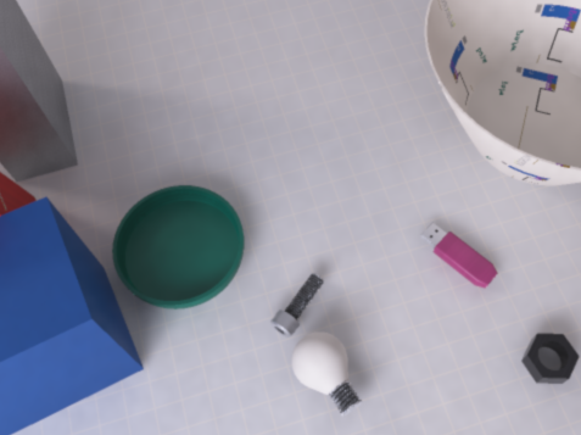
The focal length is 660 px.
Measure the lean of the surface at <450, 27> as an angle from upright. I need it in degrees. 25
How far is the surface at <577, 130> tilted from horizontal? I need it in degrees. 0
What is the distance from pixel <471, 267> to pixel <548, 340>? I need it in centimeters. 6
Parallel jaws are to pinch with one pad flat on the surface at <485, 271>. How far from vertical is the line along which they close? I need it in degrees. 6
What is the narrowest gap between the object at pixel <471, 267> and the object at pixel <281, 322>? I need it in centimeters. 7
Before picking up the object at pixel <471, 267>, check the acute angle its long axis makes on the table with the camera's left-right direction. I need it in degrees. 44
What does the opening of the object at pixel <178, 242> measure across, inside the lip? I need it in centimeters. 8
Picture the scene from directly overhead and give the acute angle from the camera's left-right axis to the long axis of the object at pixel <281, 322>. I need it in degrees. 55
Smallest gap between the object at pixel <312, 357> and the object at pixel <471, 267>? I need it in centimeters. 9
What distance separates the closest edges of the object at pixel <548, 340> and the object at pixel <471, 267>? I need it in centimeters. 4
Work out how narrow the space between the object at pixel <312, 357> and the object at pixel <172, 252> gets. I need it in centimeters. 6
